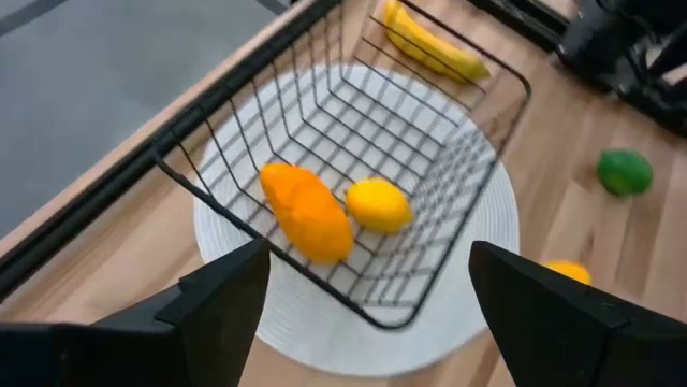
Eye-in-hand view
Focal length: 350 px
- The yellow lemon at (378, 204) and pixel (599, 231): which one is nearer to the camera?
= yellow lemon at (378, 204)
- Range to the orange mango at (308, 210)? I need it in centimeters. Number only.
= 31.8
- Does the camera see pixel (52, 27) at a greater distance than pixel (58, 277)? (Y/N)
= Y
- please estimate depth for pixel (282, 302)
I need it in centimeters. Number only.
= 33.3
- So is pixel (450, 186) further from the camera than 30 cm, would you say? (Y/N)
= Y
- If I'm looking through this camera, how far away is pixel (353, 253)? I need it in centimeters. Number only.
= 36.4
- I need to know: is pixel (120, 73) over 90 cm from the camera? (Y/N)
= Y
